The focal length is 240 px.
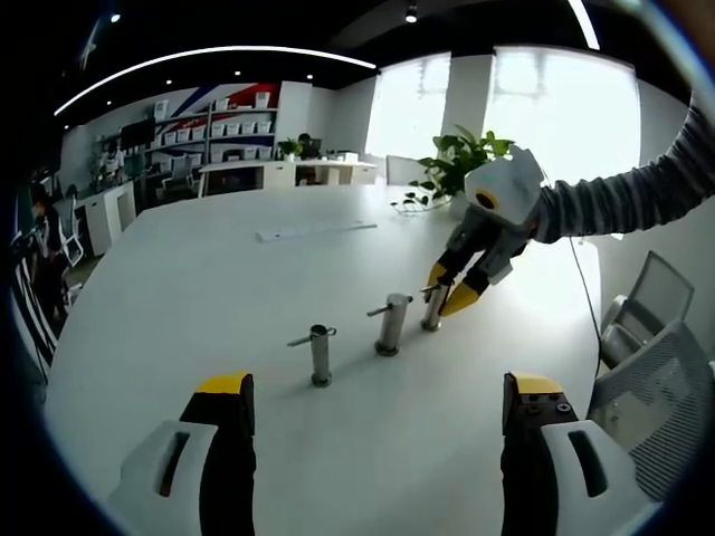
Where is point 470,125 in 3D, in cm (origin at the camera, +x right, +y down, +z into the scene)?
(118.0, -177.2, 226.9)

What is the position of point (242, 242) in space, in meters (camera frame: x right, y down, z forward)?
(-0.265, -0.062, 0.431)

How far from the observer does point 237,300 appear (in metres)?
0.28

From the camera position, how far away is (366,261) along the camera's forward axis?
0.42m

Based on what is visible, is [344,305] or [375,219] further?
[375,219]

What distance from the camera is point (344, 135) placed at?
4.63 m

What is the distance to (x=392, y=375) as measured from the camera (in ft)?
0.71

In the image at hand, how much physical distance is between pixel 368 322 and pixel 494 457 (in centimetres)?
20.7

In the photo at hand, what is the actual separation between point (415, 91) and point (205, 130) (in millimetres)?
4100

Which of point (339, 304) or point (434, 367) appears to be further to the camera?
point (339, 304)

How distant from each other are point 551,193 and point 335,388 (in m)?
0.32

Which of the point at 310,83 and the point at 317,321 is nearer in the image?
the point at 317,321

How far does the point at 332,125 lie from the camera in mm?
4891

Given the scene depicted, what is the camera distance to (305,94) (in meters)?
4.16

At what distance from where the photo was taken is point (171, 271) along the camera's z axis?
30.2cm

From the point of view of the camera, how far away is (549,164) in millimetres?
1785

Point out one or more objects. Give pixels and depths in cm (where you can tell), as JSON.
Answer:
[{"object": "white power strip", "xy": [313, 231], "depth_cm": 52.4}, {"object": "potted plant", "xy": [463, 169]}]

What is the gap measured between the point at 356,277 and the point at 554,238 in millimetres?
293
